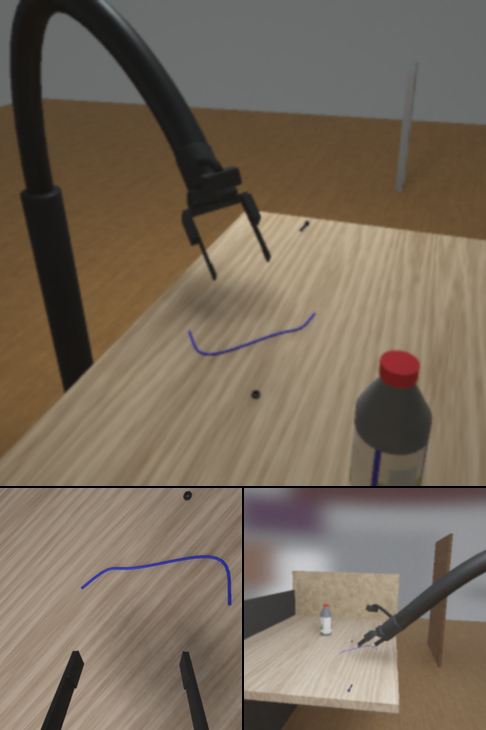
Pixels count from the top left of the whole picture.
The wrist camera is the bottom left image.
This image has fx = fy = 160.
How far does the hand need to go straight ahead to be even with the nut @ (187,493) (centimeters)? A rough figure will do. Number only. 19
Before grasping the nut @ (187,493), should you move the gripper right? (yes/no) yes
